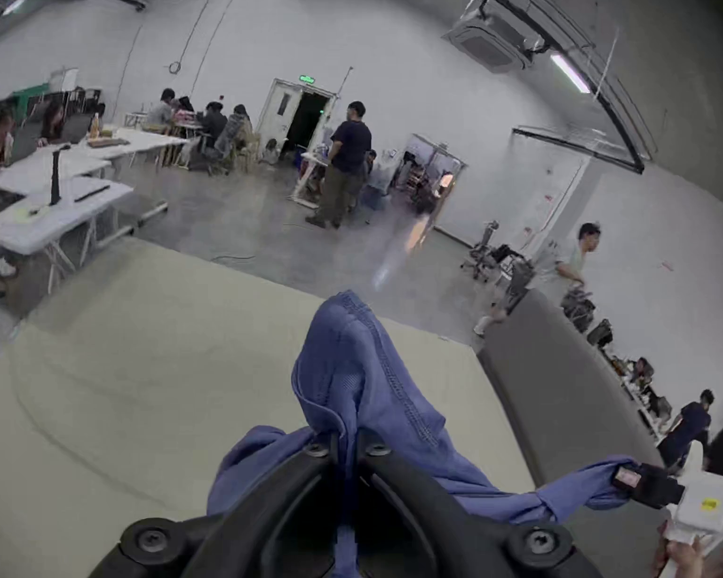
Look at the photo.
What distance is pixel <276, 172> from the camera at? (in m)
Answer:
approximately 5.314 m
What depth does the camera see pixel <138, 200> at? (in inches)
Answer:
approximately 83.2 in
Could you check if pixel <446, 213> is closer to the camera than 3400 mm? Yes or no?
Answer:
no
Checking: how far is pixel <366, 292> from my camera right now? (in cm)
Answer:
approximately 258.1 cm
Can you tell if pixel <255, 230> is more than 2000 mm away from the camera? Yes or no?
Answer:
yes
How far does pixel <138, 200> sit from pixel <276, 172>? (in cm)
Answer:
approximately 359.9 cm
